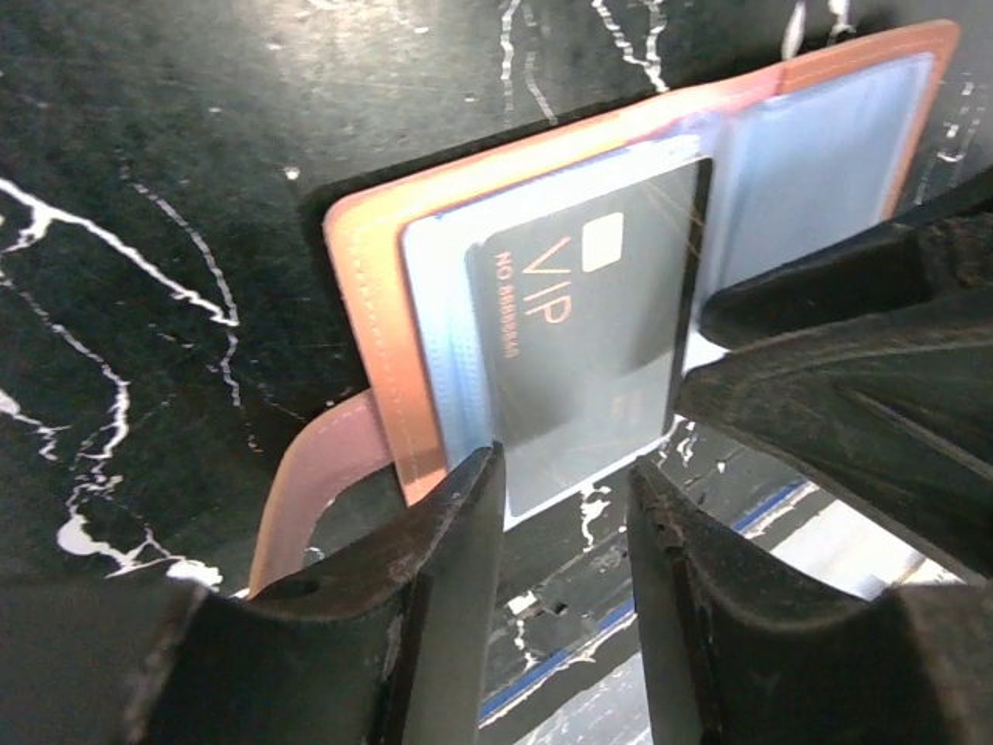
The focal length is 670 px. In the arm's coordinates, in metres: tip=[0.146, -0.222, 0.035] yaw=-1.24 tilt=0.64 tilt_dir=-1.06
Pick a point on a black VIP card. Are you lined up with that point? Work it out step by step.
Black VIP card: pixel (581, 275)
Spot straight below the gripper: (533, 429)
Error right in the image ≈ 0.013 m
Error up in the image ≈ 0.038 m
Image right, in the arm's axes = (cos(yaw), sin(yaw)) = (cos(-1.24), sin(-1.24)) = (0.325, -0.946)
Image up, in the arm's axes = (-sin(yaw), cos(yaw)) = (0.946, 0.325)
Move = error right · image right + error up · image up = 0.013 · (0.325, -0.946) + 0.038 · (0.946, 0.325) = (0.040, 0.000) m
New position = tip + move = (0.146, -0.222) + (0.040, 0.000) = (0.186, -0.222) m
Length of the move = √(0.040² + 0.000²) = 0.040 m
Lined up (within 0.02 m)? 0.040 ≥ 0.02, so no
